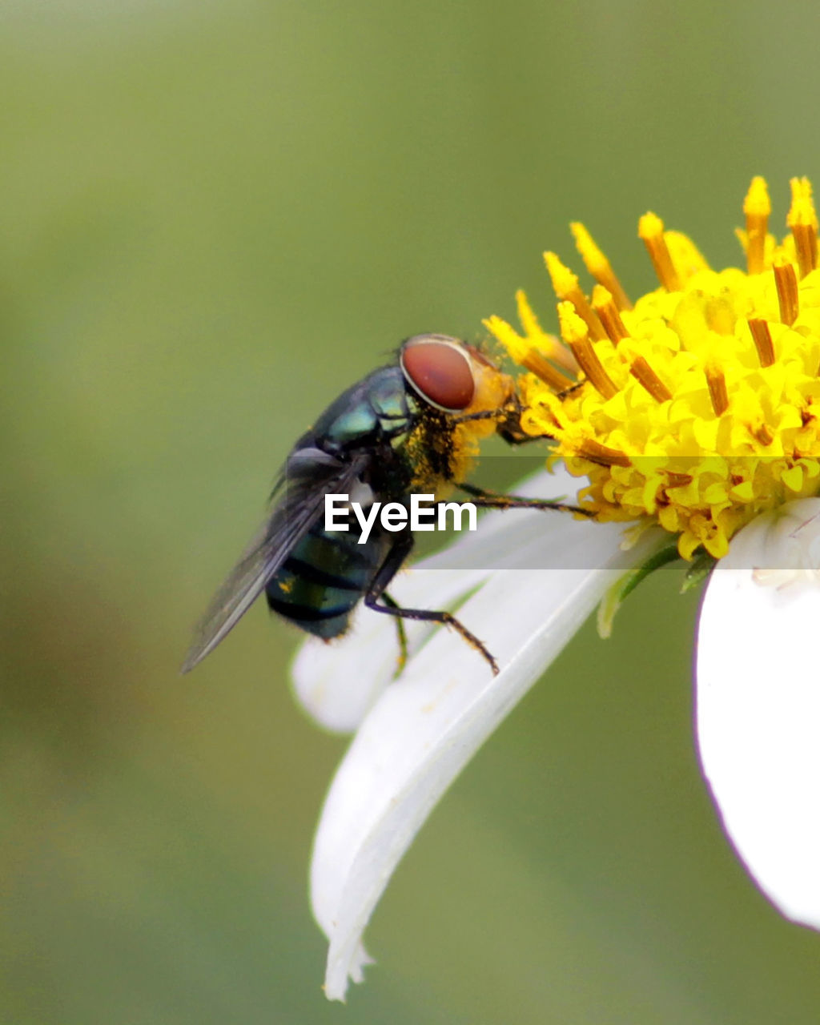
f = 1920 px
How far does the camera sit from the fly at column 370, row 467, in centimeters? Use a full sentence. The distance from the camera to the fly at column 370, row 467 is 4.3 cm.
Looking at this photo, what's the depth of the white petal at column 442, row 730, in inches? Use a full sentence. The z-distance from the camera to the white petal at column 442, row 730 is 1.6 in.
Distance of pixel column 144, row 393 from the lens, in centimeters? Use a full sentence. Along the camera's viewing axis, pixel column 144, row 393 is 5.7 cm out.
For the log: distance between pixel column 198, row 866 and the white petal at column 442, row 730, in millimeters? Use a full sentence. As the crow flies, pixel column 198, row 866 to the white petal at column 442, row 730 is 10 mm.
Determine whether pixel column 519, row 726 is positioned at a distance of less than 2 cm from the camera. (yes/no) No.
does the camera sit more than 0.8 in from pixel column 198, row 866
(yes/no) Yes.
